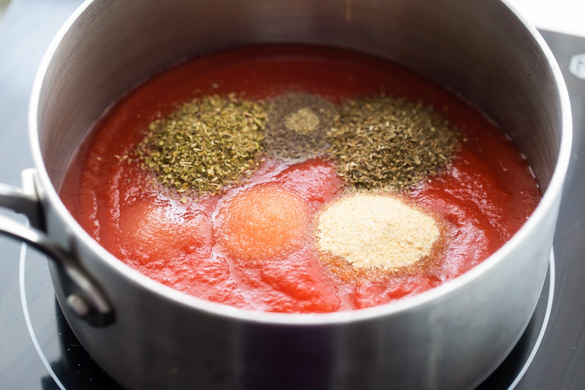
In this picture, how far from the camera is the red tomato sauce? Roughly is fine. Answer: approx. 31 cm
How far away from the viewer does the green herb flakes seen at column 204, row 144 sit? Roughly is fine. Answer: approx. 32 cm
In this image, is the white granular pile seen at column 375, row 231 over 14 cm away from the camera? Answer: yes
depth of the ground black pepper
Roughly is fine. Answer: approx. 33 cm
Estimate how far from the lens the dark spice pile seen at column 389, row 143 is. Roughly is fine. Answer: approx. 32 cm
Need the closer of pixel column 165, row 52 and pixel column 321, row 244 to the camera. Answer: pixel column 321, row 244
